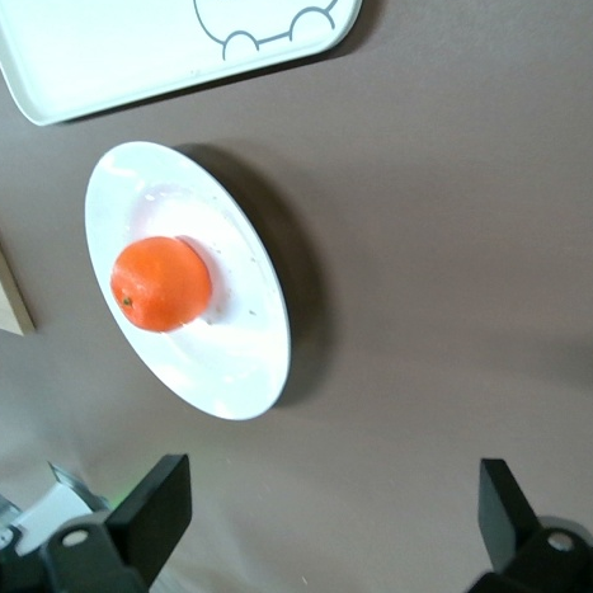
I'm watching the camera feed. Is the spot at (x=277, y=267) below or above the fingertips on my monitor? In the photo, the spot at (x=277, y=267) is above the fingertips.
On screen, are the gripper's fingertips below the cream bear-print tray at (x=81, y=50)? Yes.
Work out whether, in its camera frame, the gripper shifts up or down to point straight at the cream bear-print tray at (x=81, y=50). It has to go up to point at the cream bear-print tray.
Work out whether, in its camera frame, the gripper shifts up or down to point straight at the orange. It has to go up to point at the orange.
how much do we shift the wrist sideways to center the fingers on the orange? About 13 cm to the left.
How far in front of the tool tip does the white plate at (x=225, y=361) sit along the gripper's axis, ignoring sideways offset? About 23 cm.
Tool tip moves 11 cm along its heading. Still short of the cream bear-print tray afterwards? yes
